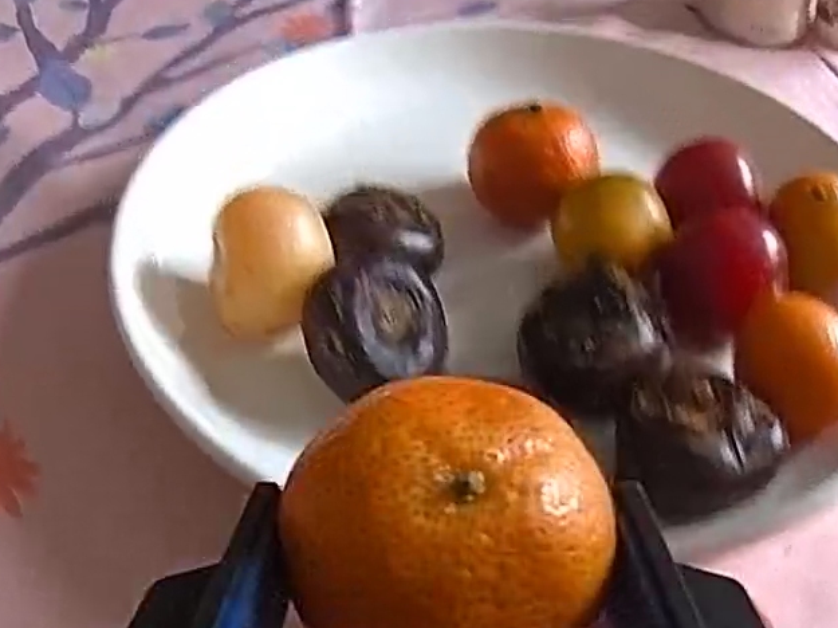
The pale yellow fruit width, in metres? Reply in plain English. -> roughly 0.032m
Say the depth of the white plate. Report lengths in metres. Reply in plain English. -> 0.324m or so.
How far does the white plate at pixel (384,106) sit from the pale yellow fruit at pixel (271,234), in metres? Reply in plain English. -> It's about 0.126m.
